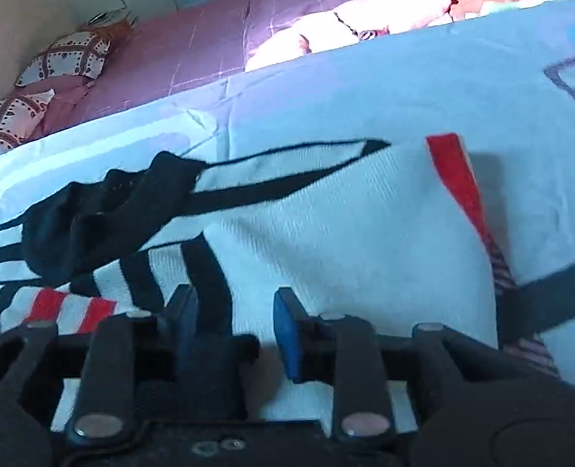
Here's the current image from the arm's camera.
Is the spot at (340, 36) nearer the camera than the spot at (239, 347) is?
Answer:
no
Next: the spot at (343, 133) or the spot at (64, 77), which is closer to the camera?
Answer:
spot at (343, 133)
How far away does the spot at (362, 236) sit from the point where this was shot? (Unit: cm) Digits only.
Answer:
21.1
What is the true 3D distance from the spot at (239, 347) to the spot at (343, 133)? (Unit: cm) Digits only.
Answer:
18.7
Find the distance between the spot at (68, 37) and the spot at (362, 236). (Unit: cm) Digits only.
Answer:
184.4
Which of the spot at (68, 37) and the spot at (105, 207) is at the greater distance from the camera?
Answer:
spot at (68, 37)
